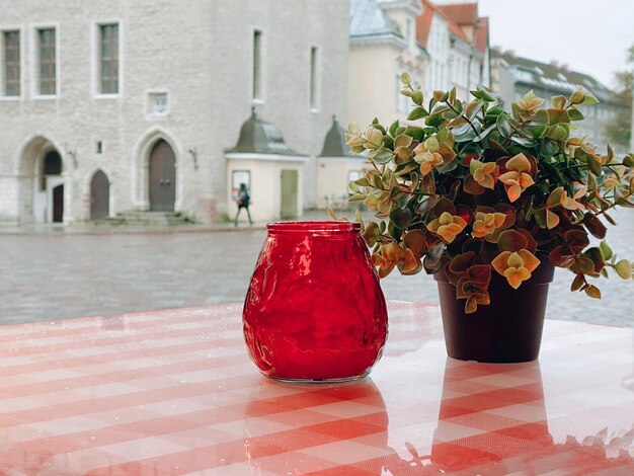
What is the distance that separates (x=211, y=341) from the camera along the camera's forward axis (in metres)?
1.68

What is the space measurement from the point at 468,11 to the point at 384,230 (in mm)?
44079

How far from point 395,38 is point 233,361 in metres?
31.0

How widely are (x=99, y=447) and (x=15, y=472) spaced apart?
0.11m

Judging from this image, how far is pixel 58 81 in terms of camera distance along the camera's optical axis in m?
26.7

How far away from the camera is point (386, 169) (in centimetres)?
145

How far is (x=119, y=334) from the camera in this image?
175cm

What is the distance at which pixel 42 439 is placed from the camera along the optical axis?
1.03 m

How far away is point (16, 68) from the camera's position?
27297mm

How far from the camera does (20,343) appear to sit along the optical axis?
5.37 feet

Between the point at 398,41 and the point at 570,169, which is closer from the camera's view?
the point at 570,169

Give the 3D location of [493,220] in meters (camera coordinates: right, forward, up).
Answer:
(0.22, 1.30, 0.02)

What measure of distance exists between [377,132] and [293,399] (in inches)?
15.9

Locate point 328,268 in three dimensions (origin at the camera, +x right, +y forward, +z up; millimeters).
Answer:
(14, 1288, -38)

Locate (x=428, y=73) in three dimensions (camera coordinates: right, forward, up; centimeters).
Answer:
(390, 3644, 574)

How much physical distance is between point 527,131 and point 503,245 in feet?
0.54

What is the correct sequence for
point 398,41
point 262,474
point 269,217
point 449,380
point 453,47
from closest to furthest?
point 262,474 → point 449,380 → point 269,217 → point 398,41 → point 453,47

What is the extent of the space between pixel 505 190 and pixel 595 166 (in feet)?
0.40

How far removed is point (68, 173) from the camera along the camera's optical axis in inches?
1034

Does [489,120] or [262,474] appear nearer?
[262,474]

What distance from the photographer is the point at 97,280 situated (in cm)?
1056

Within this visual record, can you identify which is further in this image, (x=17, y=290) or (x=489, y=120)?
(x=17, y=290)

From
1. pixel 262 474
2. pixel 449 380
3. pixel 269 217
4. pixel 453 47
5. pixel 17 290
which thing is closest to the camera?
pixel 262 474
